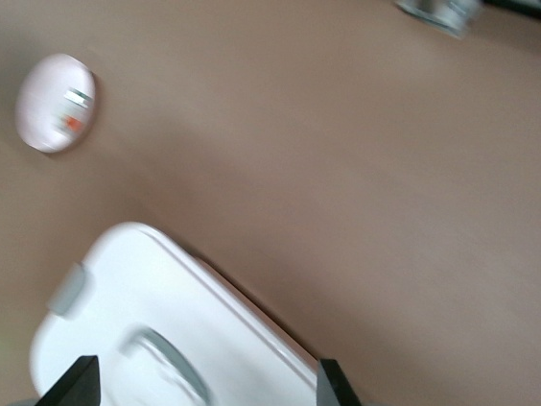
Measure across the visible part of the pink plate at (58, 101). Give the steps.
Physical span ≈ 19.0 cm
Edge pixels: (34, 148), (78, 61)
Span in the image = √((78 − 34)² + (148 − 61)²) = 97 px
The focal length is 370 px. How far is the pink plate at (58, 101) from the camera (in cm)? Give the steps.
Depth = focal length × physical span ÷ span in the image = 370 × 19.0 ÷ 97 = 72.5 cm
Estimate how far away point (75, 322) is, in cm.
41.7
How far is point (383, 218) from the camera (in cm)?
44.5
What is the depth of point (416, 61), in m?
0.454
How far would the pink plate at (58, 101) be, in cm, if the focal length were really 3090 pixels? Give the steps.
Depth = focal length × physical span ÷ span in the image = 3090 × 19.0 ÷ 97 = 605.3 cm
